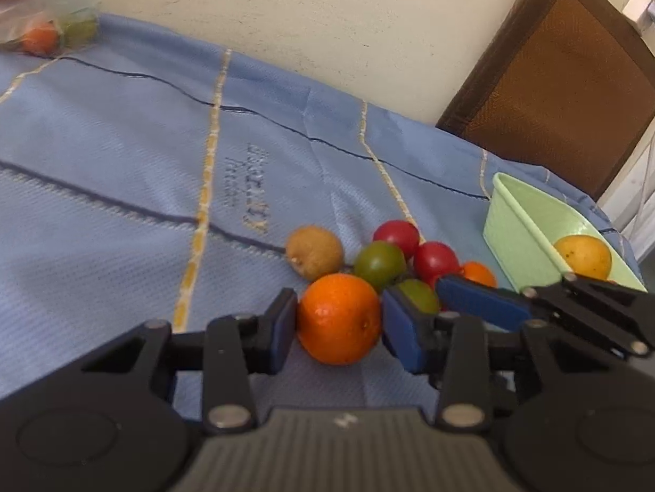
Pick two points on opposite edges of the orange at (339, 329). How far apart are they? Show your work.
Actual size: about 3.7 cm
Edge pixels: (339, 272), (339, 365)
Apparent size = 365 - 272 = 93 px
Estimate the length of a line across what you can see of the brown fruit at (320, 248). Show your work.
Actual size: about 2.8 cm
Edge pixels: (287, 261), (340, 241)
Apparent size = sqrt((340 - 287)^2 + (261 - 241)^2) = 57 px
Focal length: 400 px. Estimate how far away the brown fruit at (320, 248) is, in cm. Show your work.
Depth = focal length * actual size / apparent size = 400 * 2.8 / 57 = 19.6 cm
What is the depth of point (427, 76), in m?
0.437
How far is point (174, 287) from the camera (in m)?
0.153
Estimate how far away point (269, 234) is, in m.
0.213
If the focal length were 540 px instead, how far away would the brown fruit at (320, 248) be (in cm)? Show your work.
Depth = focal length * actual size / apparent size = 540 * 2.8 / 57 = 26.5 cm
